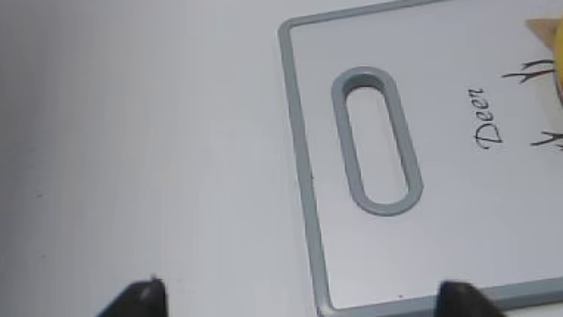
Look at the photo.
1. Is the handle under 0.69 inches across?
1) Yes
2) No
2)
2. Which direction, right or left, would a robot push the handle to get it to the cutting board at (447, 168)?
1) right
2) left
1)
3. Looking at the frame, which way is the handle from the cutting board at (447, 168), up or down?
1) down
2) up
2)
